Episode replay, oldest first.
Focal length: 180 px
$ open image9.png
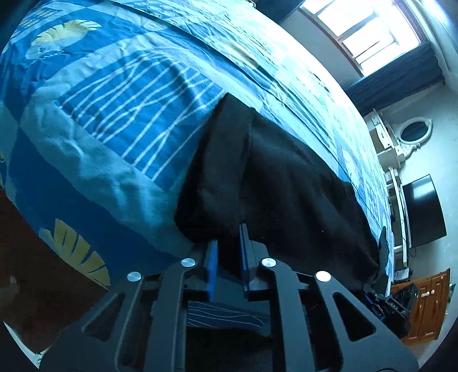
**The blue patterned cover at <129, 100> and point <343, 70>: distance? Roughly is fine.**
343 cm

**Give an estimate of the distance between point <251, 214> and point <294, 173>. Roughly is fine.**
8 cm

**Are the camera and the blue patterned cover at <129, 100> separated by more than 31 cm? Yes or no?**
no

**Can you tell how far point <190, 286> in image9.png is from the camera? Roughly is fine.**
6 cm

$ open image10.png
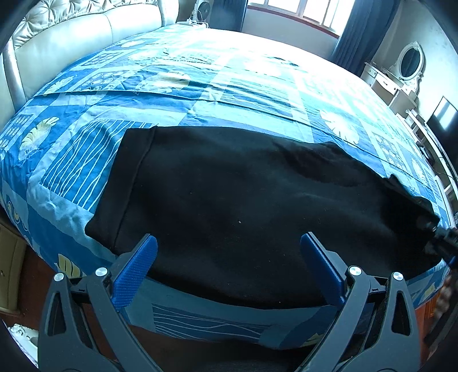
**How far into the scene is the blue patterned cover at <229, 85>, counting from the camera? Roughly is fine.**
36 cm

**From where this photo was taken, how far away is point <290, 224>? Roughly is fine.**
17 cm

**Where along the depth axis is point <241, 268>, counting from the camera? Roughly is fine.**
14 cm

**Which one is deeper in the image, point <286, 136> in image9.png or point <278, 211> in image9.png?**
point <286, 136> in image9.png

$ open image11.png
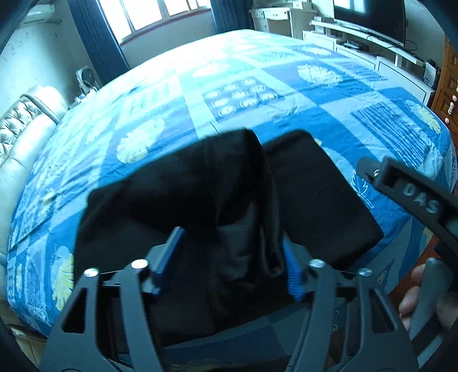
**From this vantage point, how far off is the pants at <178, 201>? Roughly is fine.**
15 cm

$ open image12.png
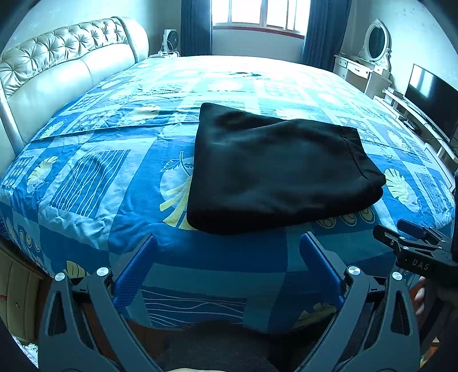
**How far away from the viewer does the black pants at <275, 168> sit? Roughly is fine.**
23 cm

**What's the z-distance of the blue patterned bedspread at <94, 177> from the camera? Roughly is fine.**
25 cm

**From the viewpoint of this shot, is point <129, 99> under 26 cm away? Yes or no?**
no

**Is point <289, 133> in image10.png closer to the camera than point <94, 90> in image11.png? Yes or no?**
yes

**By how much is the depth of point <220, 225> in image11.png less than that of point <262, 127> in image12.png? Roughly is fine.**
15 cm

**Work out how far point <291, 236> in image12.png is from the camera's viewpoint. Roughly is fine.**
20 cm

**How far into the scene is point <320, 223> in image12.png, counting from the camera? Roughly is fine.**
21 cm

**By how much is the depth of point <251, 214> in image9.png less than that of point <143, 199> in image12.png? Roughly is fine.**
8 cm

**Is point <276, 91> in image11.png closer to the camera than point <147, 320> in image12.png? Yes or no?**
no

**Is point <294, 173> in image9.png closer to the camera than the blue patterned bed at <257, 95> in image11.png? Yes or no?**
yes

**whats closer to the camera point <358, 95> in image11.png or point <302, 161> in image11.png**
point <302, 161> in image11.png

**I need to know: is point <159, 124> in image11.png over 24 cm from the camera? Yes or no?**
yes

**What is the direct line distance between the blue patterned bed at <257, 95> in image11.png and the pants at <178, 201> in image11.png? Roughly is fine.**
29 cm

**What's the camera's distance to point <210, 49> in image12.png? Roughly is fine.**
226 cm

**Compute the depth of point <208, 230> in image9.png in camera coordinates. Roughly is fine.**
11 cm

